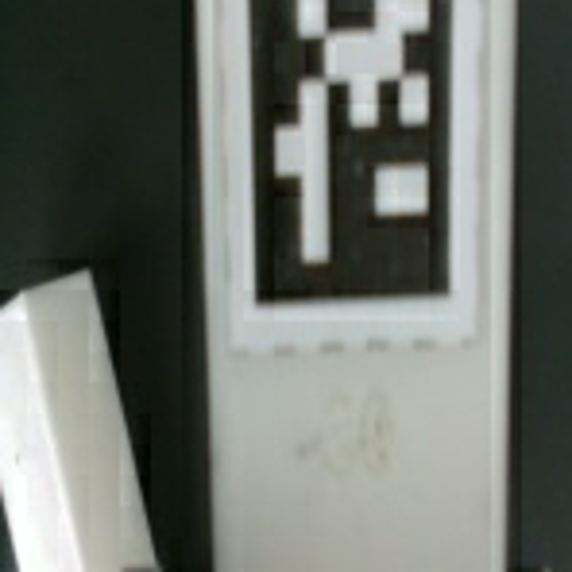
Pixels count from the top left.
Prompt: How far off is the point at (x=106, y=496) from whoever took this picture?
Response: Depth: 7.0 inches.

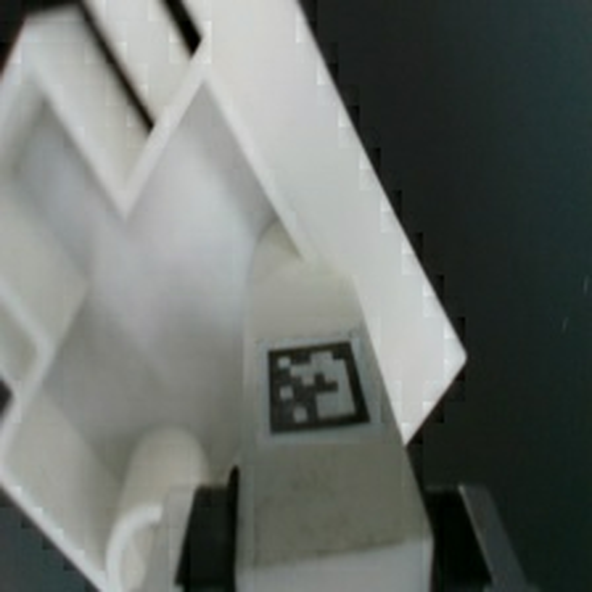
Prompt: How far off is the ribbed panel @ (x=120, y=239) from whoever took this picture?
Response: Depth: 5.7 inches.

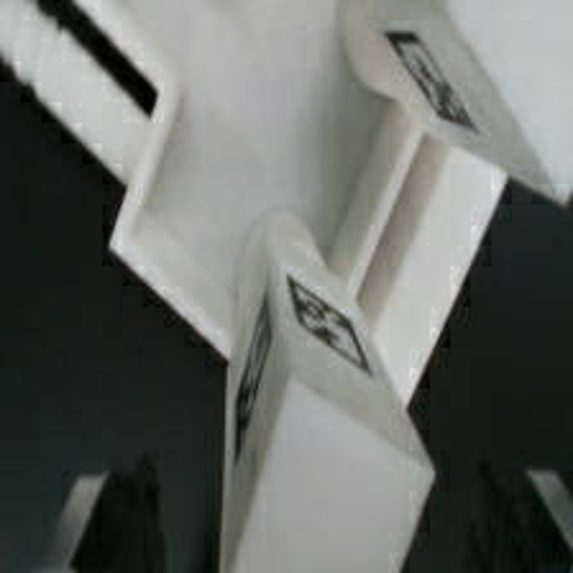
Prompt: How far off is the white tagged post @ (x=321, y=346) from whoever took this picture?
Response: Depth: 3.4 inches.

